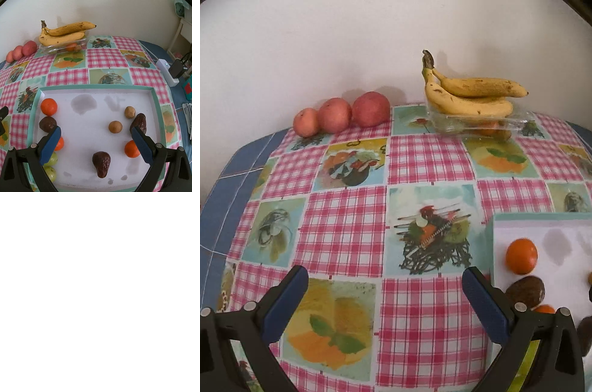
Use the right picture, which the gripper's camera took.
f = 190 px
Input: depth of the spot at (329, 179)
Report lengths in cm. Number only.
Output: 27.9
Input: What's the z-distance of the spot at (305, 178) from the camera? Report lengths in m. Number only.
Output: 0.290
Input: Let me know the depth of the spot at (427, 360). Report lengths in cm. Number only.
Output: 12.4
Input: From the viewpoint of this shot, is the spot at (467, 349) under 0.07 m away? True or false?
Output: False.
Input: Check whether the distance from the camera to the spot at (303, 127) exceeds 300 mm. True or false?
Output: True.
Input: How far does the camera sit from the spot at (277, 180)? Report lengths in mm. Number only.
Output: 303
